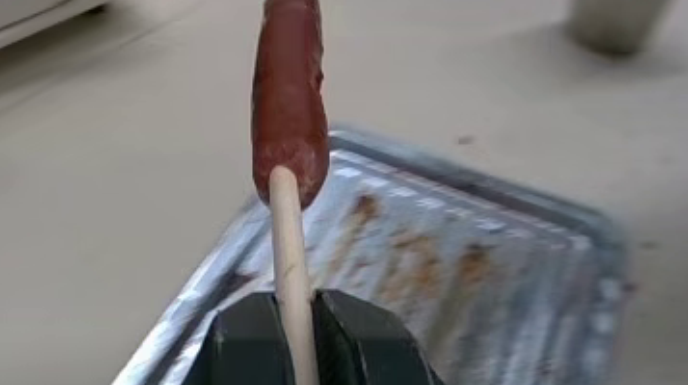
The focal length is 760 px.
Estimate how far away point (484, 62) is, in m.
0.410
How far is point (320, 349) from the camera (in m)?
0.088
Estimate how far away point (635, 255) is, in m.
0.301
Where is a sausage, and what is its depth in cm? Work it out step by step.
Location: (288, 108)
Edges: (253, 96), (319, 93)
Span in the image = √((319 - 253)² + (96 - 93)²) = 66 px
Physical span ≈ 1.2 cm
Depth = focal length · physical span / span in the image = 760 · 1.2 / 66 = 13.8 cm
